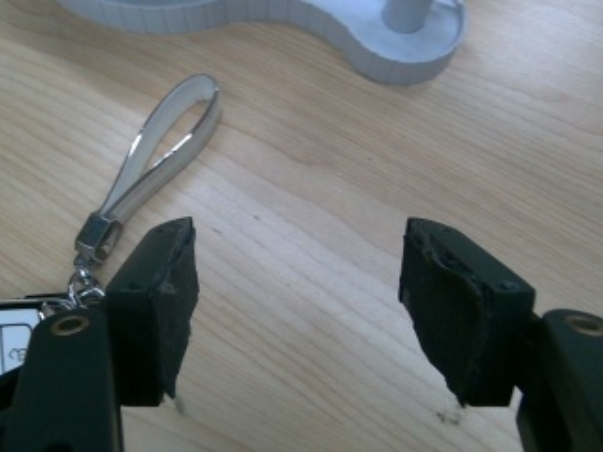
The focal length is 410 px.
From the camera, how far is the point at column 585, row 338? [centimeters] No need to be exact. 7 cm
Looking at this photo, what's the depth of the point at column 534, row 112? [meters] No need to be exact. 0.20 m
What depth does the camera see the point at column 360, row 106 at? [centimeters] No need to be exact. 19 cm
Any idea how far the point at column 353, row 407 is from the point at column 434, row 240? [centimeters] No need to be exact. 9 cm
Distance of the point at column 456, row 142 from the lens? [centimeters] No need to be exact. 19 cm
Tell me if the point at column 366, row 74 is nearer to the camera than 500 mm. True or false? true
